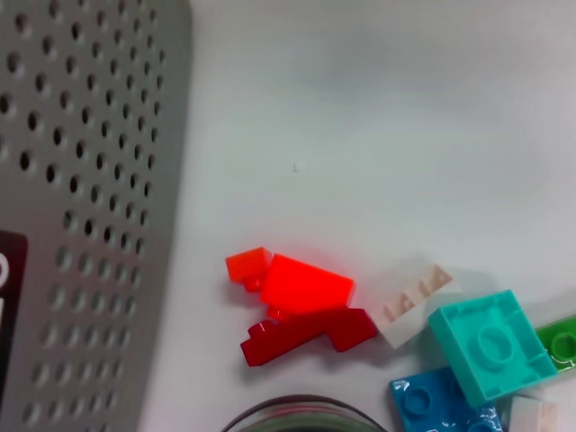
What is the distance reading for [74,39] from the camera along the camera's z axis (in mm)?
152

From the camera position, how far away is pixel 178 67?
0.220 meters

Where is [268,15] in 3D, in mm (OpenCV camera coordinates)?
(-6, -90, 244)

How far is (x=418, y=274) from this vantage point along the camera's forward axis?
0.681 feet

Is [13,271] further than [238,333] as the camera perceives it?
No

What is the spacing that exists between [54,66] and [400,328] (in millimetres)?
136

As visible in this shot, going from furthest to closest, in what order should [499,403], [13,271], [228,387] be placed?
1. [228,387]
2. [499,403]
3. [13,271]

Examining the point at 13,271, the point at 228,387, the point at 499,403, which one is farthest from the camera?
the point at 228,387

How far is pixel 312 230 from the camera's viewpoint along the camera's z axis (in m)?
0.220

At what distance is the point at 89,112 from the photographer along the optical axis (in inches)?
6.24

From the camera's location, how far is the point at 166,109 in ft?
0.681

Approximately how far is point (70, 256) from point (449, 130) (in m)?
0.147

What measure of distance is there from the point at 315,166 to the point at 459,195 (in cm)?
5.7

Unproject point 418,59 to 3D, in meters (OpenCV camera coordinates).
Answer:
(0.056, -0.065, 0.226)

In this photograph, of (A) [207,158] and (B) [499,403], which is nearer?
(B) [499,403]

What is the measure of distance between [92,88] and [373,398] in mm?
143

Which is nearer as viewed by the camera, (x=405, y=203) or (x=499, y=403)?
(x=499, y=403)

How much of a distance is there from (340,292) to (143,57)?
0.108 m

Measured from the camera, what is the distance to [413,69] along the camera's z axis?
225mm

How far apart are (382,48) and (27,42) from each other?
0.473 ft

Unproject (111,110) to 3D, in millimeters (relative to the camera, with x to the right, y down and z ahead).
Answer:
(-53, -34, 170)

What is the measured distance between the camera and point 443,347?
182 mm

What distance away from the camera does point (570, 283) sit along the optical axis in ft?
0.648
